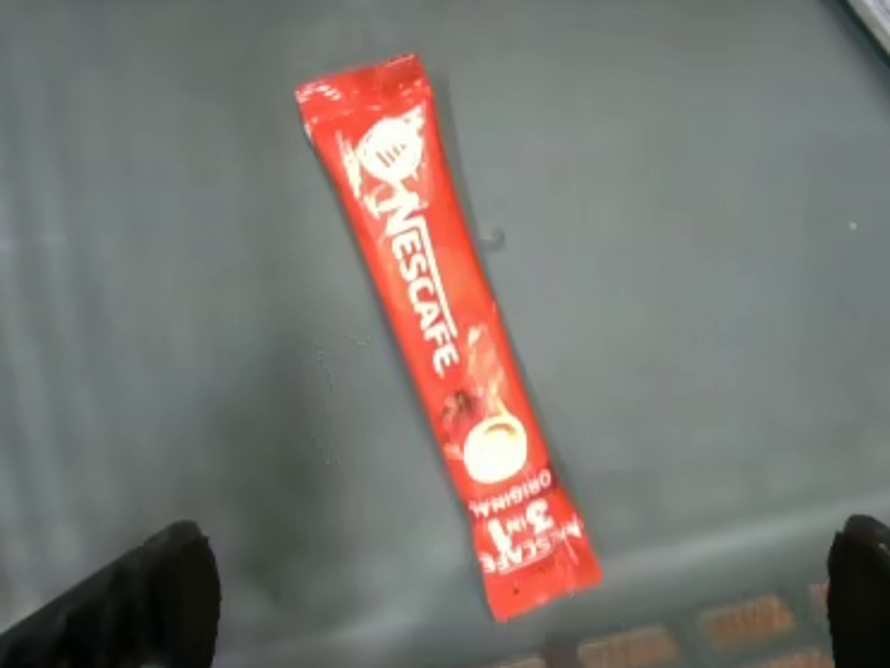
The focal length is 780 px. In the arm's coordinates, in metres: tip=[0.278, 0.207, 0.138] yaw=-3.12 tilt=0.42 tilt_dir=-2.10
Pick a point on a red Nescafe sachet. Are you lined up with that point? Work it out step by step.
Red Nescafe sachet: at (450, 336)
Going straight down, the gripper lands at: (424, 369)
Offset right in the picture ≈ 0.007 m
Offset up in the picture ≈ 0.009 m
Picture right, in the arm's axes = (cos(yaw), sin(yaw)) = (cos(-3.12), sin(-3.12)) = (-1.000, -0.022)
Picture up, in the arm's axes = (-sin(yaw), cos(yaw)) = (0.022, -1.000)
Move = offset right × picture right + offset up × picture up = 0.007 × (-1.000, -0.022) + 0.009 × (0.022, -1.000) = (-0.007, -0.009) m
New position = tip + move = (0.278, 0.207) + (-0.007, -0.009) = (0.271, 0.198) m
Length of the move = √((-0.007)² + (-0.009)²) = 0.011 m
Lined up (within 0.02 m)? 0.011 < 0.02, so yes
